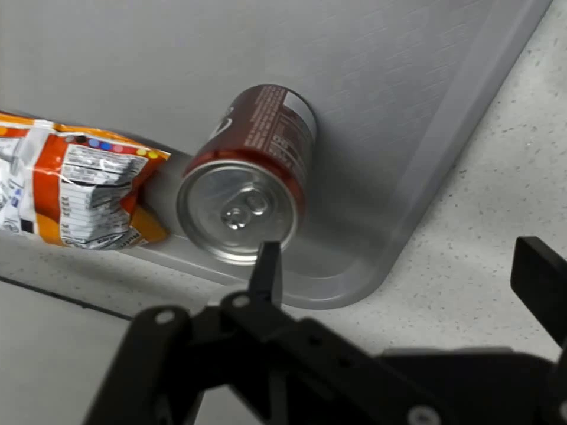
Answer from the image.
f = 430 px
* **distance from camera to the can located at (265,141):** 19.1 cm
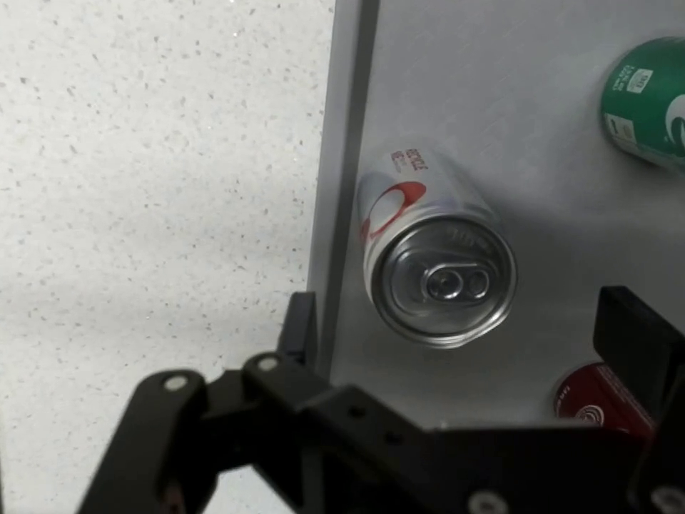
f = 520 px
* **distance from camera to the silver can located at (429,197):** 18.6 cm
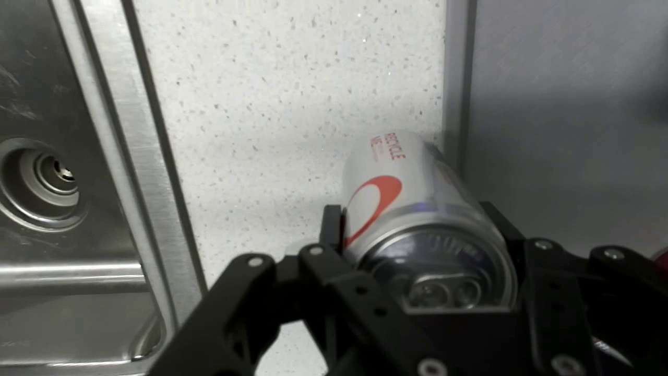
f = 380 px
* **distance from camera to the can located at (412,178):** 15.0 cm
